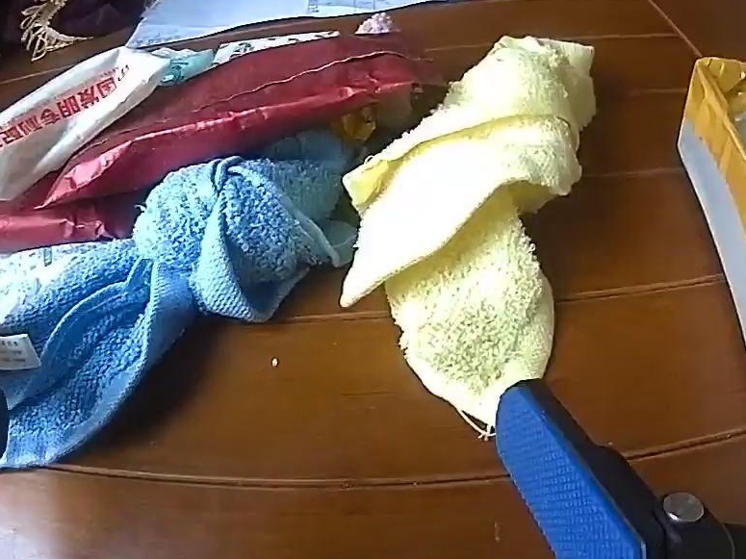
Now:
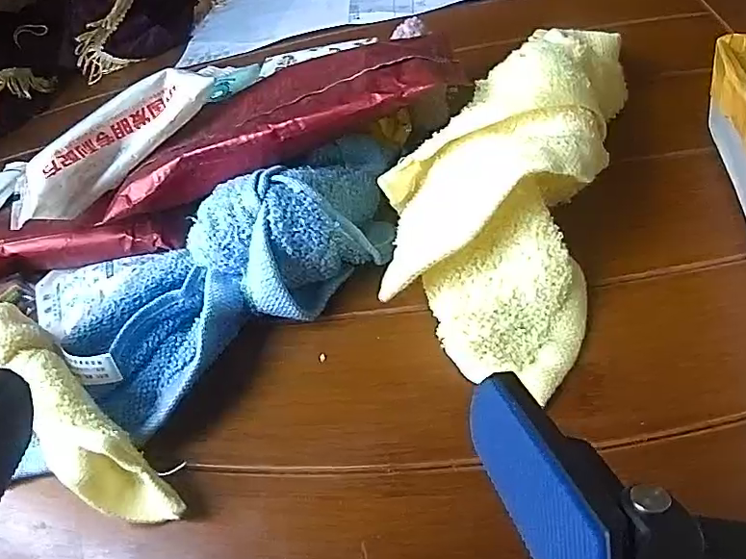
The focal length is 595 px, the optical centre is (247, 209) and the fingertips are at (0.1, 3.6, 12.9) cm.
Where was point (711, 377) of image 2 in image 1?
[678, 399]
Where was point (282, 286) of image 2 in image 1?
[235, 284]
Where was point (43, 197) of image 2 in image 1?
out of view
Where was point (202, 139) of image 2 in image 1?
[155, 123]
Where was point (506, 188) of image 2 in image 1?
[482, 195]
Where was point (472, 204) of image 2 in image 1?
[443, 209]
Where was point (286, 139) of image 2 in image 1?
[246, 129]
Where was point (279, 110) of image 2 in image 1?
[240, 97]
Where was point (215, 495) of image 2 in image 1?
[160, 506]
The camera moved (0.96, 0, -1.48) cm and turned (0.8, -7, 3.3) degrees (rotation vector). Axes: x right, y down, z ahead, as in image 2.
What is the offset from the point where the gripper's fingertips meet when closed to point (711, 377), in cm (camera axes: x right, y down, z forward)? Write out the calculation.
Same point in image 1: (678, 399)
Lens distortion: too large to triangulate
Estimated depth ≈ 14.6 cm
Right of the camera ≈ 15.4 cm
Down from the camera ≈ 5.6 cm
From the fingertips = (right, down, depth) - fingertips = (15.4, 5.6, 14.6) - (0.1, 3.6, 12.9) = (15.3, 2.0, 1.7) cm
Between the fingers? no
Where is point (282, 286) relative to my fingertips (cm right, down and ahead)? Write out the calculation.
Same point in image 1: (235, 284)
Lens distortion: small
Without the rotation = (235, 284) rotated by (-0.8, 7, -3.3) degrees = (313, 291)
Parallax in x = 313 - 282 = 31 px
Pixels from centre = 313 - 247 = 66 px
Depth = (focal length · move right - pixels from centre · move ahead) / parallax = (595 · 0.96 - 66 · (-1.48)) / 31 = (571.2 - (-97.68)) / 31 = 668.88 / 31 = 21.6 cm
Right of the camera = (x - centre x) · depth / focal length = (282 - 247) · 21.6 / 595 = 1.3 cm
Down from the camera = (y - centre y) · depth / focal length = (286 - 209) · 21.6 / 595 = 2.8 cm
From the fingertips = (right, down, depth) - fingertips = (1.3, 2.8, 21.6) - (0.1, 3.6, 12.9) = (1.2, -0.8, 8.7) cm
Between the fingers? no
